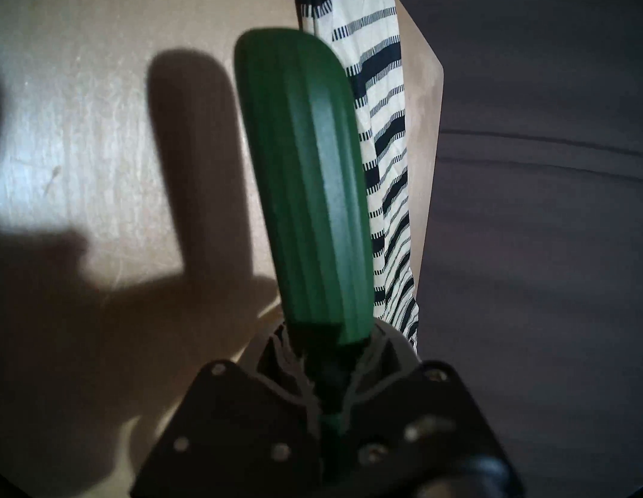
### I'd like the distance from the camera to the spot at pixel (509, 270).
From where the picture was taken, the spot at pixel (509, 270) is about 909 mm away.

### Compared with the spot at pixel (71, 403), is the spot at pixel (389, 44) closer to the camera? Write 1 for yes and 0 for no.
0

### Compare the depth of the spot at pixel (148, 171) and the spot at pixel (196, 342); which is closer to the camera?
Between the spot at pixel (196, 342) and the spot at pixel (148, 171), the nearer to the camera turns out to be the spot at pixel (148, 171).

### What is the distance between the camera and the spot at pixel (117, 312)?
The distance from the camera to the spot at pixel (117, 312) comes out to 77 mm.

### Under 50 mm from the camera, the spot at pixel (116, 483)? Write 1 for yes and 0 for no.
0

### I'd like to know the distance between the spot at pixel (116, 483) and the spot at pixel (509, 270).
In the real scene, the spot at pixel (116, 483) and the spot at pixel (509, 270) are separated by 1079 mm, point to point.

